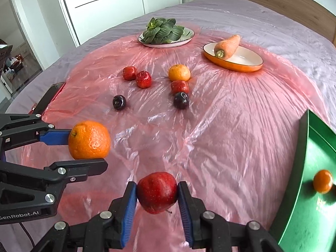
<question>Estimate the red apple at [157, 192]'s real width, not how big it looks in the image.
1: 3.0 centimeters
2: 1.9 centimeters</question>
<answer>1: 3.0 centimeters</answer>
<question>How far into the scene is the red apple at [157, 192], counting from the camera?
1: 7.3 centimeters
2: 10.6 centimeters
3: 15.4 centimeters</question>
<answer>2: 10.6 centimeters</answer>
